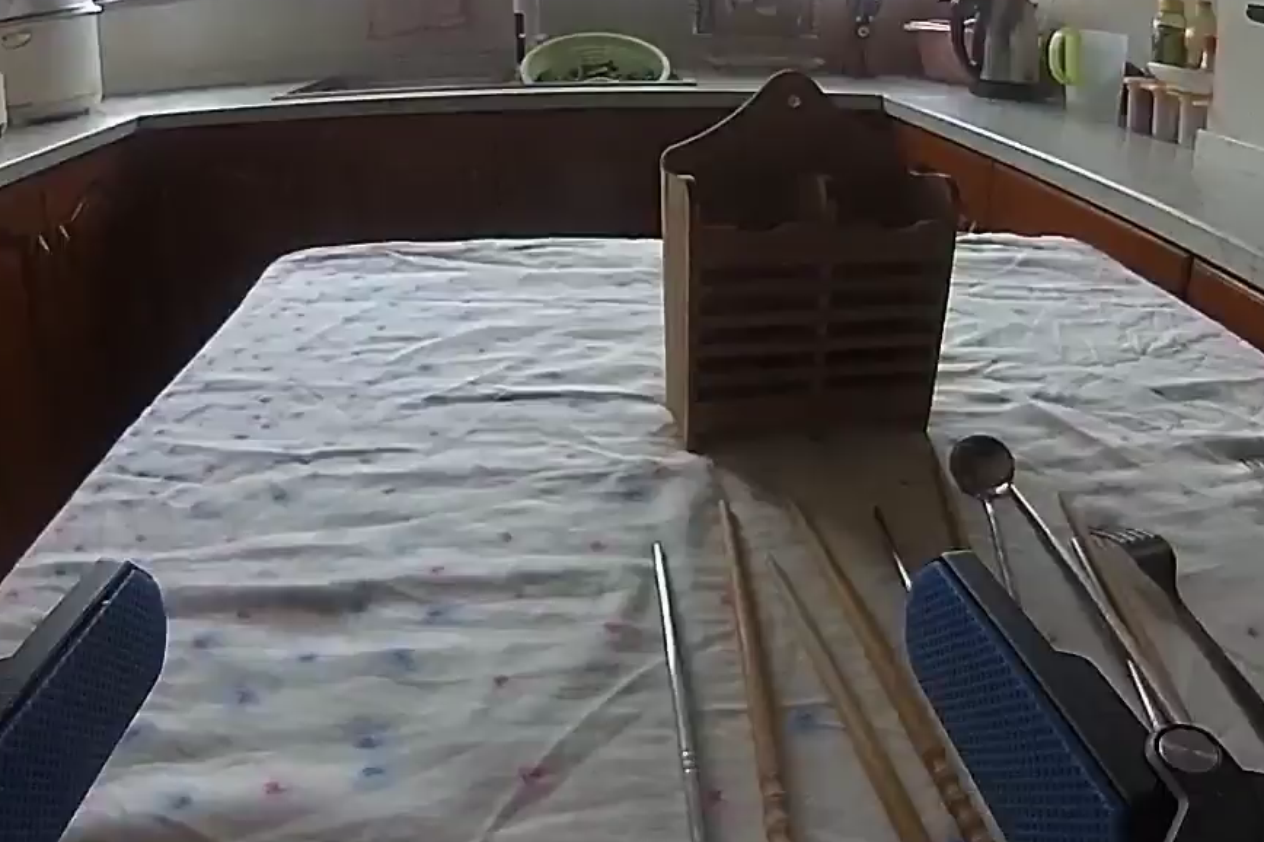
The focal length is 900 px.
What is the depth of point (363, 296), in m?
0.694
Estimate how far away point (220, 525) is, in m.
0.392
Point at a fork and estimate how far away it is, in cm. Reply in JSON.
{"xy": [1142, 545], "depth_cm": 31.3}
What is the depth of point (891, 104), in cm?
148.9
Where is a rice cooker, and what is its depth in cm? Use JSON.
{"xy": [42, 40], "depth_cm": 159.0}
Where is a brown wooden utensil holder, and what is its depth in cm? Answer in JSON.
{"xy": [803, 244], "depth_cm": 42.2}
